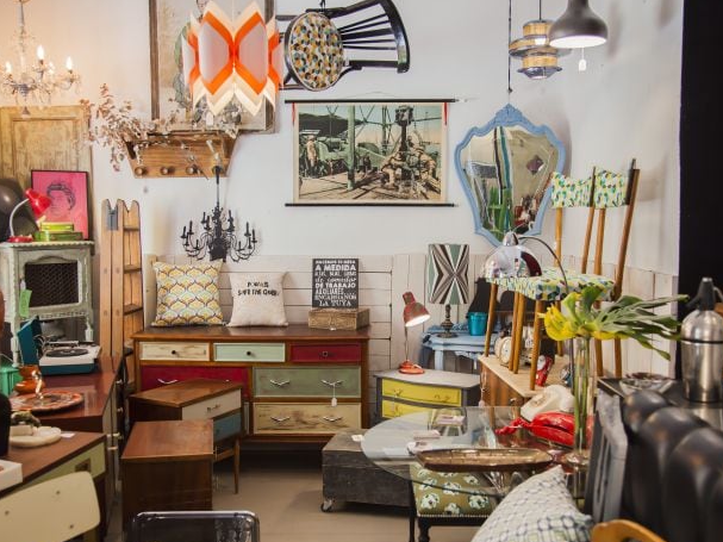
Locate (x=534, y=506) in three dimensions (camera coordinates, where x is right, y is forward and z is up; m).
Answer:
(0.46, 2.06, -0.63)

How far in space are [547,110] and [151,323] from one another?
134 inches

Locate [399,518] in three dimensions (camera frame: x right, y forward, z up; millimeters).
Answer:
(231, 4651, -1502)

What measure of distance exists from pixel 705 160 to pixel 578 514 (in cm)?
216

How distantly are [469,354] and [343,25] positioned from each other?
8.61 feet

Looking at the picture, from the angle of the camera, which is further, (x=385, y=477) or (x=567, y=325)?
(x=385, y=477)

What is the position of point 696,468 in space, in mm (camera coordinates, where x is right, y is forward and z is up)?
(738, 1696, -436)

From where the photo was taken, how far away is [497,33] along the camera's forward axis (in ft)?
19.0

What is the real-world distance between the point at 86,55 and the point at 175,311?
210 centimetres

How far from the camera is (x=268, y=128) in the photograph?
5927mm

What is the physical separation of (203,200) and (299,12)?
162 centimetres

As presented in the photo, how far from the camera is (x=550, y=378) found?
4.32 meters

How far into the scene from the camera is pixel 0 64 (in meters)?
5.74

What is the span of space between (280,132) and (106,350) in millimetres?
2084

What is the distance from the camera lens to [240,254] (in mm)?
6019

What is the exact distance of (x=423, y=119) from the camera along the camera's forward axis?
5.87 m

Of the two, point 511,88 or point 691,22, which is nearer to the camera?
point 691,22

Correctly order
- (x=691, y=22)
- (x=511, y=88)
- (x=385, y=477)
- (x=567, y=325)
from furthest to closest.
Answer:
1. (x=511, y=88)
2. (x=385, y=477)
3. (x=691, y=22)
4. (x=567, y=325)

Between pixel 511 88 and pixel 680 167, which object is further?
pixel 511 88

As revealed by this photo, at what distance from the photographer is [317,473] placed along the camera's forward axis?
552 cm

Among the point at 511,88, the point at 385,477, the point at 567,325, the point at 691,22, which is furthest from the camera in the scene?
the point at 511,88

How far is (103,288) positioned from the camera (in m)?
5.55

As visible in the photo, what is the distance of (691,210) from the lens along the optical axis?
354 cm
